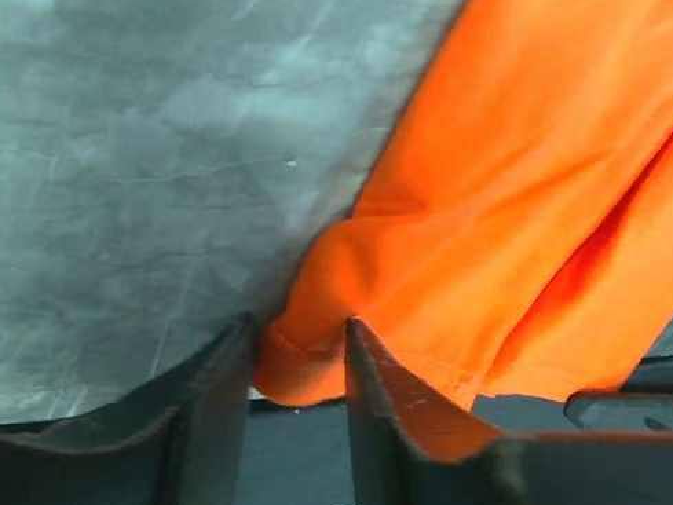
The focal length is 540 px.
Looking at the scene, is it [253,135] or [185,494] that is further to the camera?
[253,135]

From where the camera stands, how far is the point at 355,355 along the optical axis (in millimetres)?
111

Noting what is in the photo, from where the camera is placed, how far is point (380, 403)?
87 millimetres

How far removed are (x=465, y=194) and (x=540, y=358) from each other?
0.344 feet

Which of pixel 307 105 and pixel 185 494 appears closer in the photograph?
pixel 185 494

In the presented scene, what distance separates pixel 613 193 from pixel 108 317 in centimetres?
16.3

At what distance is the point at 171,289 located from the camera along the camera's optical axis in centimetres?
13.1

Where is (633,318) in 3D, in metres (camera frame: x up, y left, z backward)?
(-0.030, -0.133, -0.244)

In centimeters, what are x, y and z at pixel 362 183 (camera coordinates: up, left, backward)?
(1.8, -0.7, -14.1)

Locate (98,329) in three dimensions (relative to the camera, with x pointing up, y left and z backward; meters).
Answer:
(-0.019, 0.057, -0.127)

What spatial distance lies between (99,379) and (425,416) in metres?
0.093

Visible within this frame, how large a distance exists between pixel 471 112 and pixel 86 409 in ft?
0.414

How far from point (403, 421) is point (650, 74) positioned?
0.138 meters

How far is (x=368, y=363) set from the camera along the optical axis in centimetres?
10.7

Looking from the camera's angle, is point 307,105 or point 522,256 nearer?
point 307,105

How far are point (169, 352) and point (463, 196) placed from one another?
8.9 cm

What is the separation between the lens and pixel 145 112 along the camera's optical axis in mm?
104

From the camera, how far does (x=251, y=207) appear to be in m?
0.128

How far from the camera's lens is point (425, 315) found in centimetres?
17.0

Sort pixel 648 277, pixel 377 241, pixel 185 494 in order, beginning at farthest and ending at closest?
pixel 648 277 → pixel 377 241 → pixel 185 494

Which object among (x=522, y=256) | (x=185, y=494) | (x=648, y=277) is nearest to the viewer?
(x=185, y=494)

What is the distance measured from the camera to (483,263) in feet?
0.550

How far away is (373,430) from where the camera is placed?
0.080 metres
